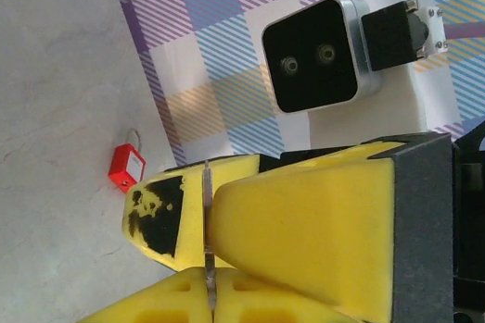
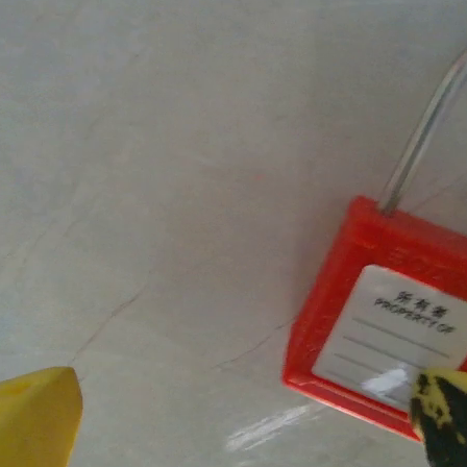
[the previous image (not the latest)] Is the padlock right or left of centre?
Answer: left
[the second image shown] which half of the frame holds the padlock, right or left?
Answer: right
